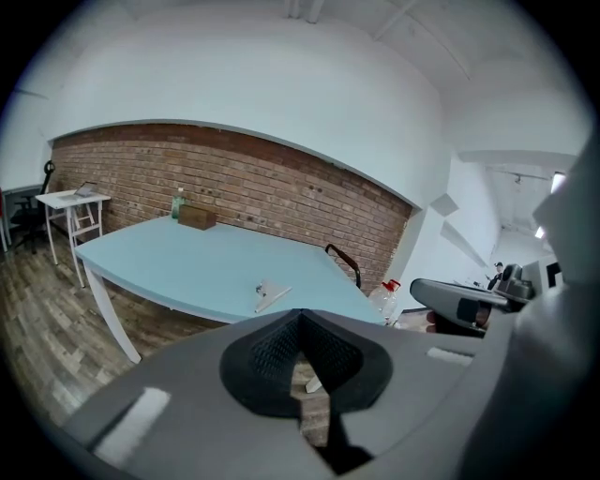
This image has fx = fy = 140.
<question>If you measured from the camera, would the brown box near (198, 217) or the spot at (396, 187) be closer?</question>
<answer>the brown box near (198, 217)</answer>
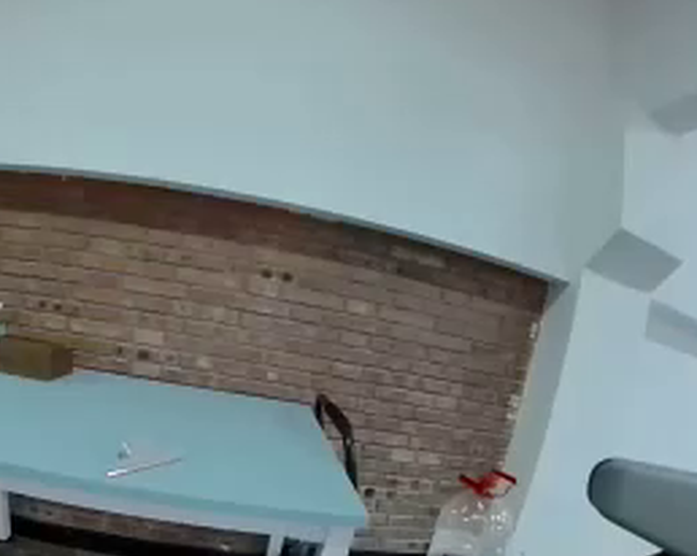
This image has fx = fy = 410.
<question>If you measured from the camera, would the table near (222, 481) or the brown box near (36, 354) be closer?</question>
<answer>the table</answer>
